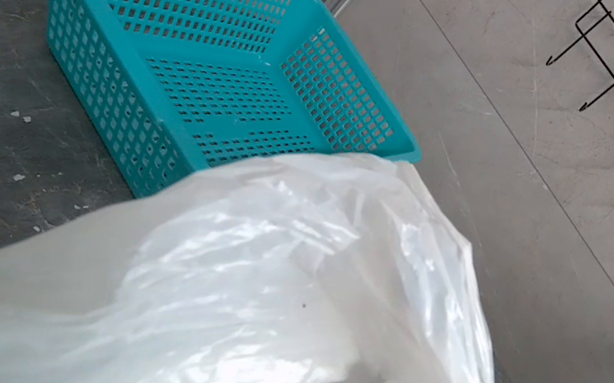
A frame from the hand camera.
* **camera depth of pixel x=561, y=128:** 63.3 centimetres
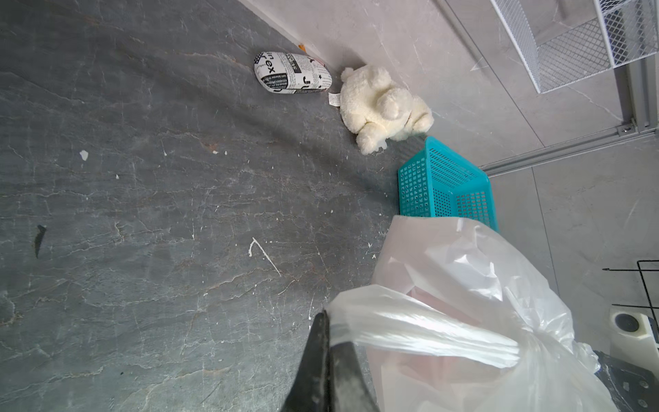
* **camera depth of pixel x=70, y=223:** 22.8 centimetres
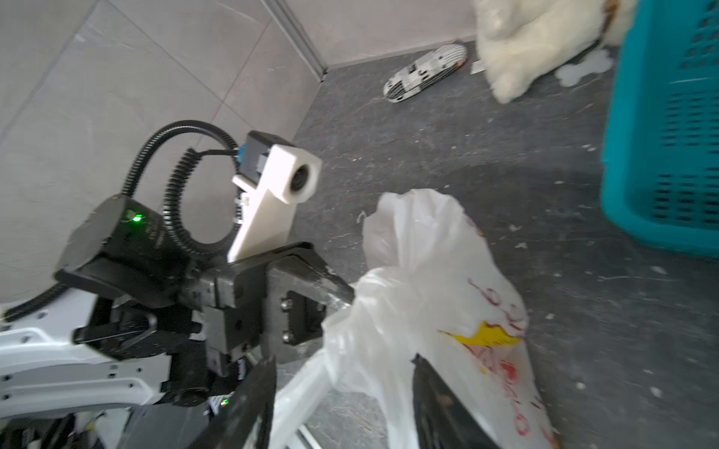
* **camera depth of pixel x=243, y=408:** 6.9 centimetres
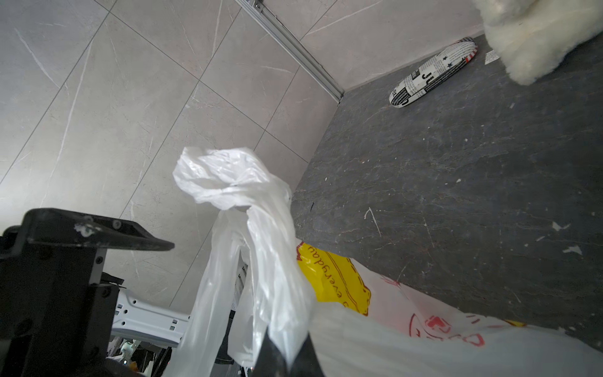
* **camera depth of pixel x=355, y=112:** 64.9 centimetres
